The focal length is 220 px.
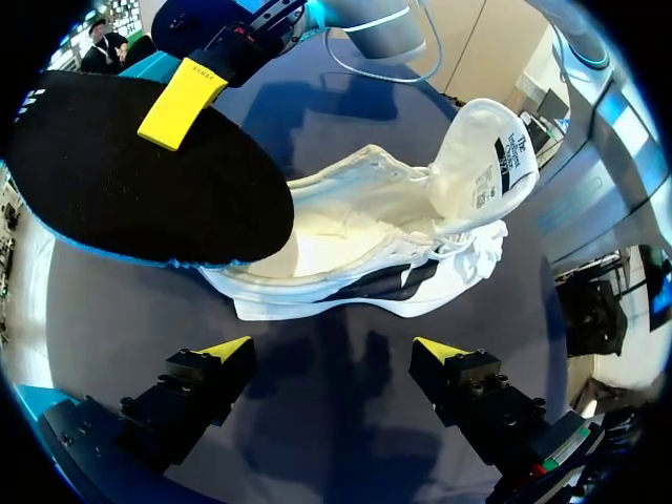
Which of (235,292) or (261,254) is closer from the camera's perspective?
(261,254)

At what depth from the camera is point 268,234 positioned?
0.094 meters

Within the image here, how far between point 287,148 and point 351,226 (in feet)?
0.536

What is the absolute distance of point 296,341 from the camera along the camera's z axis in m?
0.187

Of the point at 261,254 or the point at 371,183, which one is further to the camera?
the point at 371,183

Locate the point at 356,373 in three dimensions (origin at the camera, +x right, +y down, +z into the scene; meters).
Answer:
(0.020, 0.105, 0.181)

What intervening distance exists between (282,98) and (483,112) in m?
0.369

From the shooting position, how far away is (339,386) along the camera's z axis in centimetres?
17.5

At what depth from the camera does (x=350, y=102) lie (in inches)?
13.10

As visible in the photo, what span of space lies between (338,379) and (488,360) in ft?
0.475

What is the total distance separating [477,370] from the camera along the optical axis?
0.061m

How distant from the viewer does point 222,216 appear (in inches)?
3.07

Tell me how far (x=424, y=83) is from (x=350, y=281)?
2.032 feet

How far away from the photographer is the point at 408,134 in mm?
310

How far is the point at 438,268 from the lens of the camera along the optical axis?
0.164m

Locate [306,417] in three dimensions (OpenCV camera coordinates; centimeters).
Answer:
(-2.5, 14.5, 16.2)

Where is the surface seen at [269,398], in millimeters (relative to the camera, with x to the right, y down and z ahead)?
(-58, 127, 165)

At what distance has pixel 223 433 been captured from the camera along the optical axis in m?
0.143

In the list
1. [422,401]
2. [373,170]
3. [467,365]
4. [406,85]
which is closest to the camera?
[467,365]

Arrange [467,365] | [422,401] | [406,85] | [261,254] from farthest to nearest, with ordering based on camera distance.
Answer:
[406,85] > [422,401] > [261,254] > [467,365]

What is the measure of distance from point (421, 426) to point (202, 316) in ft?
0.808

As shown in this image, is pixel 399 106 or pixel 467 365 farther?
pixel 399 106

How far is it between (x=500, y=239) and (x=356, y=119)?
28.3cm
